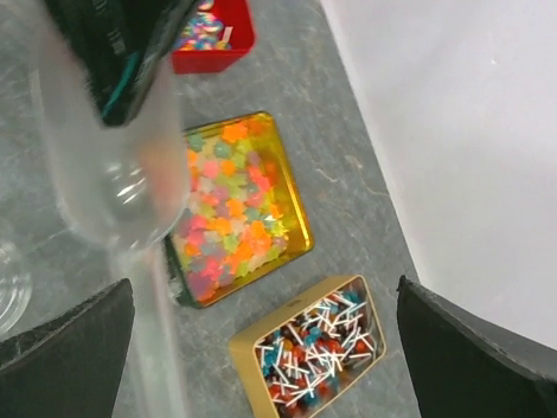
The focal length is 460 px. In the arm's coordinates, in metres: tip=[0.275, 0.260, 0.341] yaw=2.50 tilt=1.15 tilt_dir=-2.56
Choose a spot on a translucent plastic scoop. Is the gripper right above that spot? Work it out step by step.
Translucent plastic scoop: pixel (121, 179)
Going straight down, the gripper lands at: (159, 298)
Offset right in the image ~ -0.014 m
Offset up in the image ~ 0.058 m
Image right, in the arm's axes = (cos(yaw), sin(yaw)) = (cos(2.50), sin(2.50)) = (-0.801, 0.598)
Image up, in the arm's axes = (-sin(yaw), cos(yaw)) = (-0.598, -0.801)
Move = offset right * image right + offset up * image up = -0.014 * (-0.801, 0.598) + 0.058 * (-0.598, -0.801) = (-0.023, -0.055) m
Target = tip + move = (0.275, 0.260) + (-0.023, -0.055) = (0.252, 0.205) m
Length of the move = sqrt((-0.023)**2 + (-0.055)**2) = 0.060 m
Lined up (within 0.02 m)? 0.060 >= 0.02, so no
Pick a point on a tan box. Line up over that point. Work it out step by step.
Tan box: pixel (247, 357)
Going straight down, the gripper lands at: (159, 298)
Offset right in the image ~ 0.198 m
Offset up in the image ~ -0.055 m
Image right, in the arm's axes = (cos(yaw), sin(yaw)) = (cos(2.50), sin(2.50)) = (-0.801, 0.598)
Image up, in the arm's axes = (-sin(yaw), cos(yaw)) = (-0.598, -0.801)
Move = offset right * image right + offset up * image up = 0.198 * (-0.801, 0.598) + (-0.055) * (-0.598, -0.801) = (-0.126, 0.162) m
Target = tip + move = (0.275, 0.260) + (-0.126, 0.162) = (0.149, 0.422) m
Length of the move = sqrt((-0.126)**2 + 0.162**2) = 0.205 m
Already lined up (within 0.02 m)? 0.205 >= 0.02, so no
